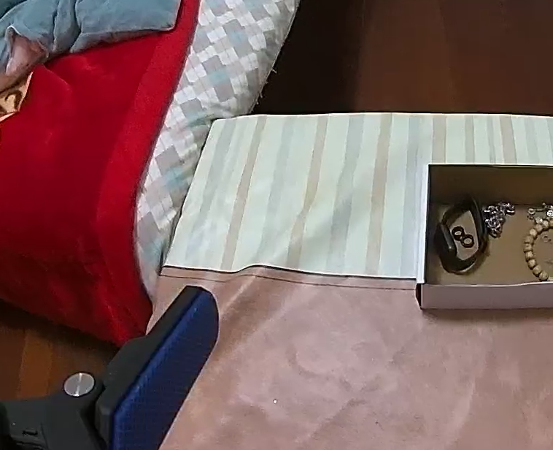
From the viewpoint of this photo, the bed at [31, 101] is 670 mm away.
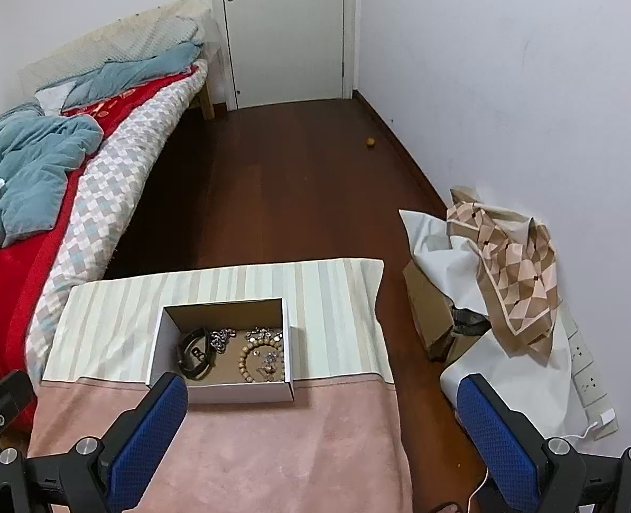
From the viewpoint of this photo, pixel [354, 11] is 1787 mm away.
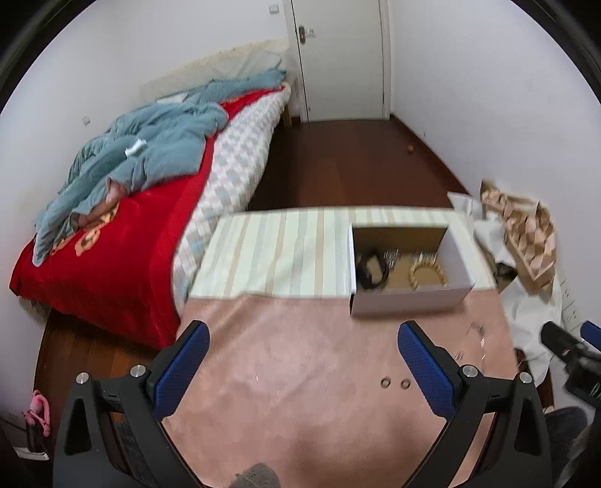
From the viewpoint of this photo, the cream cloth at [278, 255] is 424 mm away.
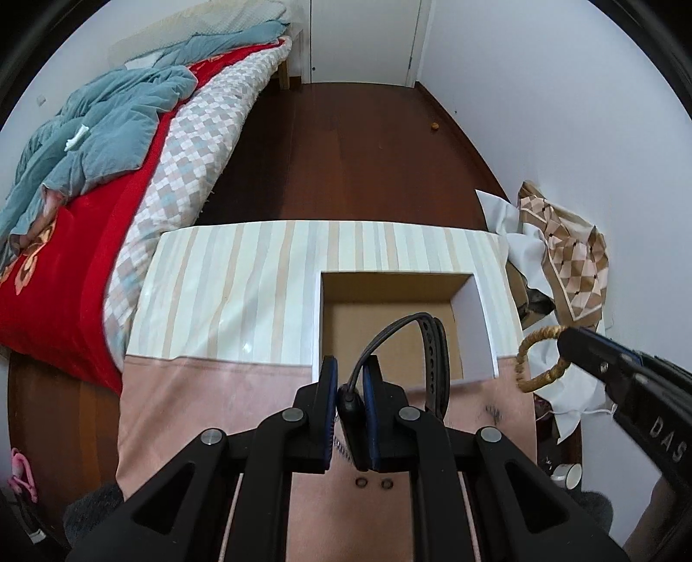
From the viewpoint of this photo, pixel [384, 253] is 370 mm away.
